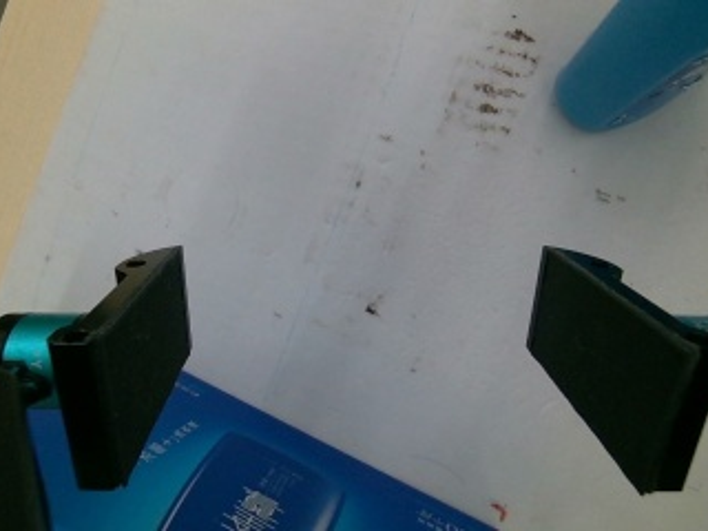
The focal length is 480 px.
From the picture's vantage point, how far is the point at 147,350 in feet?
0.274

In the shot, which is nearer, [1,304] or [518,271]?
[518,271]

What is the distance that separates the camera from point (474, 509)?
0.284m

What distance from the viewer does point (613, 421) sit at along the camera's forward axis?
8.4 centimetres

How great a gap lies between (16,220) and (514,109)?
0.352 meters

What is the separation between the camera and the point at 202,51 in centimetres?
30.3

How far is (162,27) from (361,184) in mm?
170

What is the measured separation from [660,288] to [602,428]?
227 mm

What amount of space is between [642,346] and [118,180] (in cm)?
31.5

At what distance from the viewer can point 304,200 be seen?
0.296m

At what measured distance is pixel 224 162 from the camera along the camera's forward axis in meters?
0.301

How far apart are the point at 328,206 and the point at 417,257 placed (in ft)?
0.202

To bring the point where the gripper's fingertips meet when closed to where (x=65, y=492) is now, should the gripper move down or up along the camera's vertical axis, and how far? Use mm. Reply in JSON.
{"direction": "down", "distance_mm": 75}

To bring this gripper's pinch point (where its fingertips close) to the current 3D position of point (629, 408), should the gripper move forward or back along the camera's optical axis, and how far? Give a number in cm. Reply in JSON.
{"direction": "back", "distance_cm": 3.4}

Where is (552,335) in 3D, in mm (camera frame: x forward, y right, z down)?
(106, 42, 15)

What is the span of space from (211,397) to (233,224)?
107 mm

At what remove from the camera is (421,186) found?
0.289 metres

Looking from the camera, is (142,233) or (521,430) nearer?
(521,430)

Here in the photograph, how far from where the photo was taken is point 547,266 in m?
0.109

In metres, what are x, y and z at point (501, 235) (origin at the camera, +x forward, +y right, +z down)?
(0.284, 0.084, -0.017)

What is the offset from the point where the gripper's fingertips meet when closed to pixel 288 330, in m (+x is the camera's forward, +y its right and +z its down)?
(0.182, -0.042, 0.033)

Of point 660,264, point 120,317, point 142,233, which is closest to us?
point 120,317

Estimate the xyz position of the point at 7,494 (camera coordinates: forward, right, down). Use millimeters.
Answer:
(45, -34, 23)

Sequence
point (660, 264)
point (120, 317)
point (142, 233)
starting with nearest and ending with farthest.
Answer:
point (120, 317) → point (660, 264) → point (142, 233)

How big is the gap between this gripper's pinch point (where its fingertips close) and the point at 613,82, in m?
0.182

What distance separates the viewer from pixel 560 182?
11.07 inches

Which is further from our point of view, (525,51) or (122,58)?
(122,58)
